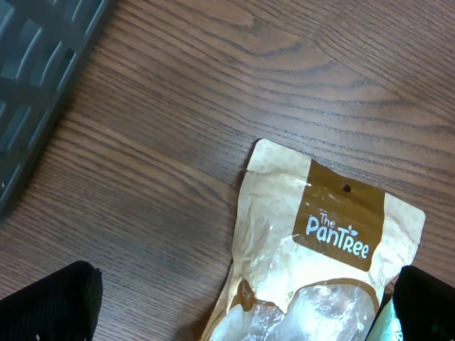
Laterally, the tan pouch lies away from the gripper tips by 2.4 inches right.
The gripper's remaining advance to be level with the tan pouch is 4.1 inches.
